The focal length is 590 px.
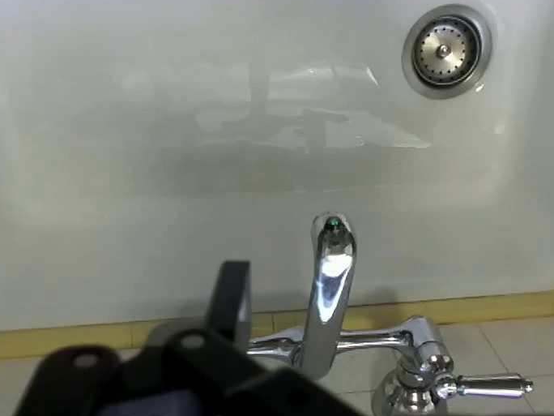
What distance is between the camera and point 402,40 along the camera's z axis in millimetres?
551

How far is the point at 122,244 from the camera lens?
2.006 ft

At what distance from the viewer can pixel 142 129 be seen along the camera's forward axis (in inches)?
22.23

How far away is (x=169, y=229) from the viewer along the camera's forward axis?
2.004 ft

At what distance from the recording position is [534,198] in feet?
2.117

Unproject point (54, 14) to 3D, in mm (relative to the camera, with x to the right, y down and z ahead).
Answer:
(-188, -164, 512)

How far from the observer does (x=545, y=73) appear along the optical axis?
574mm

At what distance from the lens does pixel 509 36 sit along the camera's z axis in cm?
56.4

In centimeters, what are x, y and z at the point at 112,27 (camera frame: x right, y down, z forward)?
(-14.1, -15.5, 52.1)

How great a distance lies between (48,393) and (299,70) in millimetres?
485

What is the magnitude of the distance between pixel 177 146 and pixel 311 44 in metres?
0.159

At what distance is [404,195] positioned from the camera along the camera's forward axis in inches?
24.68

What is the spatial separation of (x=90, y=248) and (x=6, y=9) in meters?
0.234

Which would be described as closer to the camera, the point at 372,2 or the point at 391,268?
the point at 372,2

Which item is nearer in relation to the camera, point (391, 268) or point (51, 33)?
point (51, 33)

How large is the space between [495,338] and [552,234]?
0.440 ft

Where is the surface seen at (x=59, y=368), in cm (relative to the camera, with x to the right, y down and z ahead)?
(-3.8, 2.8, 10.5)

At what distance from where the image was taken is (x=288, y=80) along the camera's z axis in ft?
1.826

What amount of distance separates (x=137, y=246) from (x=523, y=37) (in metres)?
0.433

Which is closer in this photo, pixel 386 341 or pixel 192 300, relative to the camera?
pixel 386 341

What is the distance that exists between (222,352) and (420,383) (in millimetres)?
438
